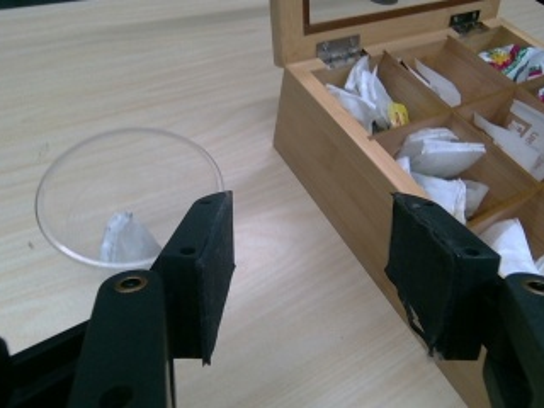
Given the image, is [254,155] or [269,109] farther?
[269,109]

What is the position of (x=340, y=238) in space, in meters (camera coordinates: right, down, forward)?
(0.048, 0.024, 0.256)

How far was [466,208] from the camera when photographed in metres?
0.228

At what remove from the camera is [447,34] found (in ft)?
0.970

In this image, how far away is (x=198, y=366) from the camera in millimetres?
199

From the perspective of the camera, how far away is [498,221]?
0.659 ft

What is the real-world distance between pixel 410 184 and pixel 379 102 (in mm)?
74

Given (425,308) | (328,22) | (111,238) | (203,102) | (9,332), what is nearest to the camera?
(425,308)

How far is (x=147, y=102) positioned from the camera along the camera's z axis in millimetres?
322

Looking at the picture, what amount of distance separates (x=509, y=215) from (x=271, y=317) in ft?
0.484

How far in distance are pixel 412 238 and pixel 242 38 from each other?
36.8cm

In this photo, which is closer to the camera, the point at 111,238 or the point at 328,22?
the point at 111,238

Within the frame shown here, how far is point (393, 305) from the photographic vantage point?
22.8 centimetres

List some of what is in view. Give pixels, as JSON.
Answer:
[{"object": "clear plastic cup", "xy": [131, 199]}]

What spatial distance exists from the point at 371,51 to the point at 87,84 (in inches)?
9.60

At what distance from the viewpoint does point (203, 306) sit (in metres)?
0.075

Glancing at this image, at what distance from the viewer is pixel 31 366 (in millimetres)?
63

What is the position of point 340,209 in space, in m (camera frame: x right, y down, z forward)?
(0.046, 0.004, 0.244)
